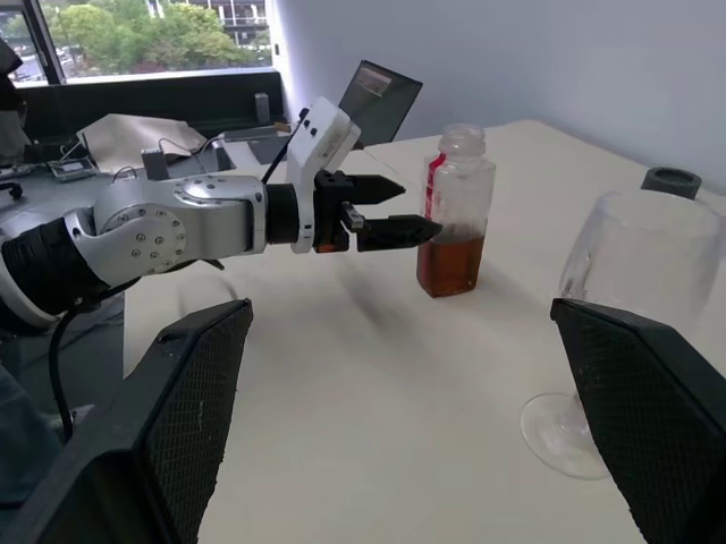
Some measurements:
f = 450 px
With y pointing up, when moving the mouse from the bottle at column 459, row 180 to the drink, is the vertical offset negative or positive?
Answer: negative
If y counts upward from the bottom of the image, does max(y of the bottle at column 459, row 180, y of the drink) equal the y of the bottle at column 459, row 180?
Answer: yes
